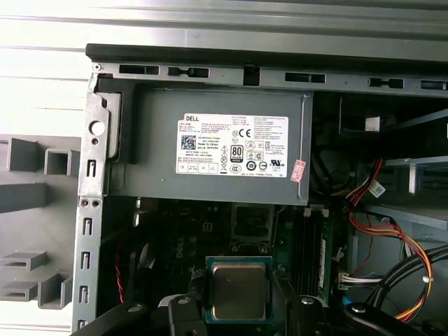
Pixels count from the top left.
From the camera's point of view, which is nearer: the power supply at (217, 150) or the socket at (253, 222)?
the power supply
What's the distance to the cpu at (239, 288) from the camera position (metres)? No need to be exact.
0.15 metres
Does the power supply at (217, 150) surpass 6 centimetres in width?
yes
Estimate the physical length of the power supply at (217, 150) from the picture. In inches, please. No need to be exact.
5 inches
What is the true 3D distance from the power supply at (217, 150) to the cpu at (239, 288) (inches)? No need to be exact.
4 inches
